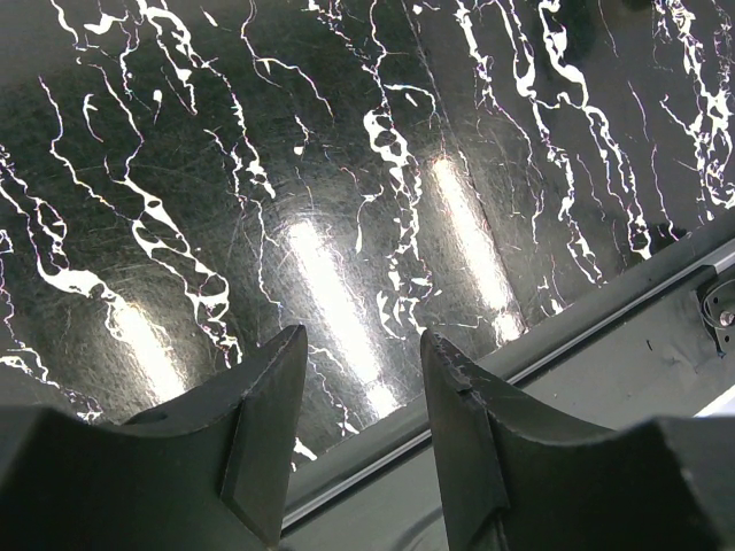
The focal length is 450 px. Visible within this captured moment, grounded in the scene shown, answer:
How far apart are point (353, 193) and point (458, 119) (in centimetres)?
10.0

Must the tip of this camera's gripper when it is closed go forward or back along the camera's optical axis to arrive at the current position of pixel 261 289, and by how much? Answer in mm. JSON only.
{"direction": "forward", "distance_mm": 146}

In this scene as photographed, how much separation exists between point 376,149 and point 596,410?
0.285 metres

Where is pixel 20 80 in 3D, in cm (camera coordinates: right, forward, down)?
(-19.7, 24.9, -11.2)

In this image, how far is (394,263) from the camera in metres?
0.323

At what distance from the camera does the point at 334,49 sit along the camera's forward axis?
302mm

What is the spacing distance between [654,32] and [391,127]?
0.868 feet

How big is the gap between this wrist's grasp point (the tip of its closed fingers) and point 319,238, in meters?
0.166

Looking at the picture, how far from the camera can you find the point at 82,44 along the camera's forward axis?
257 millimetres

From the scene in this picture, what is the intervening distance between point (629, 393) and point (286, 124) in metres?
0.361

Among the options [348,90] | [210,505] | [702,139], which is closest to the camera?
[210,505]

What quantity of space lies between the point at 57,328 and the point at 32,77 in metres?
0.144

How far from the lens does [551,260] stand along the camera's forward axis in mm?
364

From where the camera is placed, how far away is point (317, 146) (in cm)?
30.2

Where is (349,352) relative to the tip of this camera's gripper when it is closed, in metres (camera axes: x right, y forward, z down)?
(-0.012, 0.167, 0.032)

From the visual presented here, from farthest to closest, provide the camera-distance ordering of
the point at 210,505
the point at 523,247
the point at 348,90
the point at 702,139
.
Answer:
1. the point at 702,139
2. the point at 523,247
3. the point at 348,90
4. the point at 210,505

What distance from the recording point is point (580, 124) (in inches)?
14.41

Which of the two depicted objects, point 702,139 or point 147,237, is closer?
point 147,237

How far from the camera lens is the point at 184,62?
27.4 centimetres

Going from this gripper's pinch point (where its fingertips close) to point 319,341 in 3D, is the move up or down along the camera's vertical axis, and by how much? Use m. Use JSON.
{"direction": "down", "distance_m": 0.023}

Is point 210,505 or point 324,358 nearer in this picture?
point 210,505

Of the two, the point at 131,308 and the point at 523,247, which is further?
the point at 523,247

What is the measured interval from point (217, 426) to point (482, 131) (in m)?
0.324

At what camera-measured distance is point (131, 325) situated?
0.895 ft

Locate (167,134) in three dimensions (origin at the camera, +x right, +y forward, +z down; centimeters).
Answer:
(-12.4, 27.4, -8.9)

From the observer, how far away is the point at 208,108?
280 millimetres

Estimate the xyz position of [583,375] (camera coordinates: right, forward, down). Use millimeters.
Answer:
(181, 376, 81)
